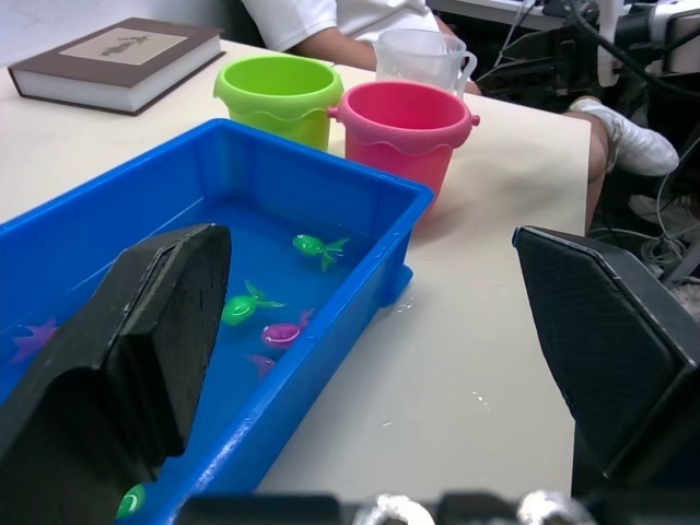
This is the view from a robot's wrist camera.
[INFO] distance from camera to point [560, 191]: 45.4 cm.
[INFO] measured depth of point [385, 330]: 29.6 cm.
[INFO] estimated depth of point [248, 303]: 28.7 cm.
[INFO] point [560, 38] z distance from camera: 36.2 cm.
